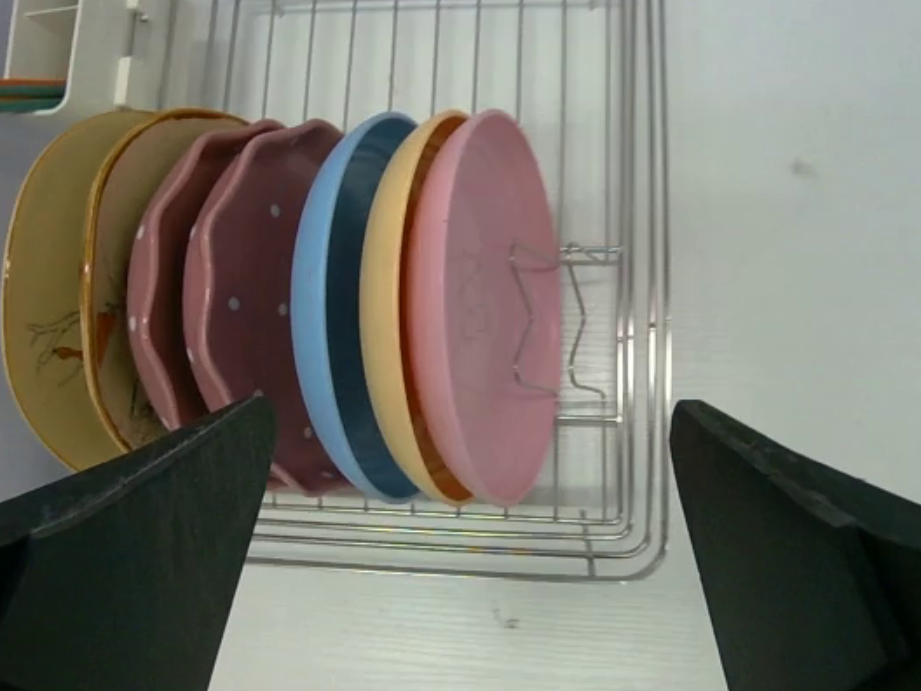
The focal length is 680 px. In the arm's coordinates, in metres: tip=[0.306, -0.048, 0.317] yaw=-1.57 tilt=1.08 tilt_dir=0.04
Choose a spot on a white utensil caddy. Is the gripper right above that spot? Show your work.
White utensil caddy: pixel (77, 9)
Where the gripper would land: (511, 441)
Gap right in the picture ≈ -0.235 m
Gap up in the picture ≈ 0.227 m
Picture right, in the arm's axes = (cos(yaw), sin(yaw)) = (cos(-1.57), sin(-1.57)) = (0.001, -1.000)
Picture up, in the arm's axes = (-sin(yaw), cos(yaw)) = (1.000, 0.001)
Move = gap right × picture right + gap up × picture up = -0.235 × (0.001, -1.000) + 0.227 × (1.000, 0.001) = (0.227, 0.235) m
Goal = tip + move = (0.306, -0.048) + (0.227, 0.235) = (0.533, 0.187) m
Distance to move = √(0.227² + 0.235²) = 0.327 m
Lined up (within 0.02 m)? 0.327 ≥ 0.02, so no
